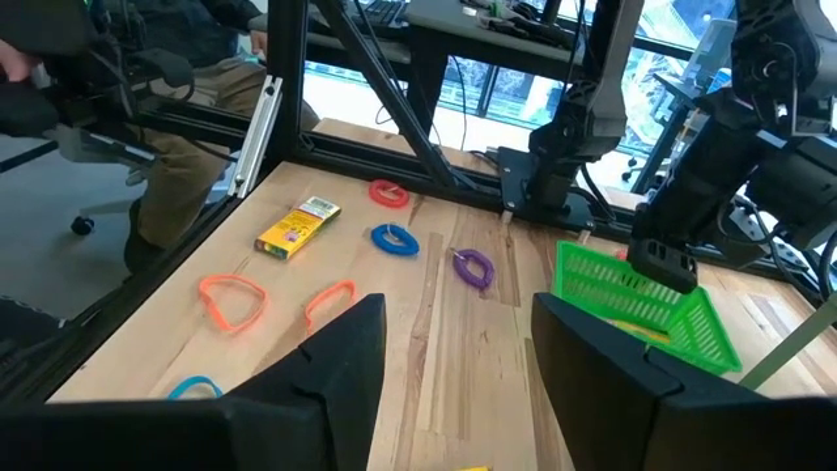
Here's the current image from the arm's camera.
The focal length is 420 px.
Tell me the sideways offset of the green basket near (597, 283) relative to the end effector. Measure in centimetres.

right 16.8 centimetres

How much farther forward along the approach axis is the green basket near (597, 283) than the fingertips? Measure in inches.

approximately 11.9 inches

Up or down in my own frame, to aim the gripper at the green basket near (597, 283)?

down

